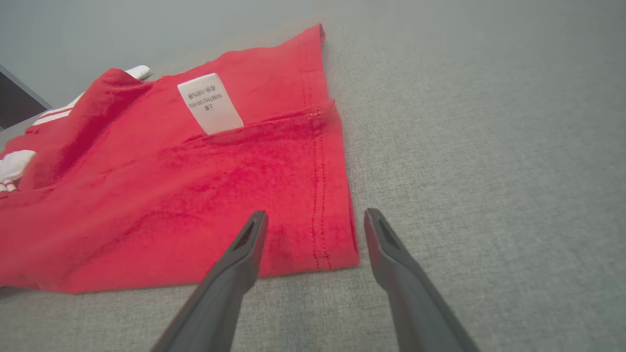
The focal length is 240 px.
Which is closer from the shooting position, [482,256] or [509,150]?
[482,256]

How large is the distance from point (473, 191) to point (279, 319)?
0.368ft

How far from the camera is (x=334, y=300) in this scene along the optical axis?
10.8 cm

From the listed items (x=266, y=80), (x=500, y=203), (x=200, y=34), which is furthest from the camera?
(x=200, y=34)

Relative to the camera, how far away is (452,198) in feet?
0.391

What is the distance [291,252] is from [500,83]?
0.170 meters

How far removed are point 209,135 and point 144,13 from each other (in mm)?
631

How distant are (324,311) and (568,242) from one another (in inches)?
4.31

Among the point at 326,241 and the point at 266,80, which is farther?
the point at 266,80

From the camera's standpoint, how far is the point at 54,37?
556mm

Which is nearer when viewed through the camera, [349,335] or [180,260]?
[349,335]

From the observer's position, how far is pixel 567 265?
9.5 centimetres

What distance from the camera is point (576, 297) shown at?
0.088 meters

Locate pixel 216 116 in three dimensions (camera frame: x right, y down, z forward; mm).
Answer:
(-58, -48, 145)

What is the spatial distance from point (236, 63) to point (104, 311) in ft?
0.740

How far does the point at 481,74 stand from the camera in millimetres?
161

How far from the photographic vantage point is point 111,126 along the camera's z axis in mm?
232

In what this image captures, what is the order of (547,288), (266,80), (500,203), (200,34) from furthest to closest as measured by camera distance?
(200,34) → (266,80) → (500,203) → (547,288)

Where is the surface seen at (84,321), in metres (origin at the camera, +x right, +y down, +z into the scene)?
(-0.130, 0.072, 0.131)

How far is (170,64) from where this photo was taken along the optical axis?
317 mm

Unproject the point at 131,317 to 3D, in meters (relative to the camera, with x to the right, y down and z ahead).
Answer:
(-0.097, 0.065, 0.125)

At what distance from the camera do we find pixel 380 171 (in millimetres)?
135

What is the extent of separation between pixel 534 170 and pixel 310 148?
118mm
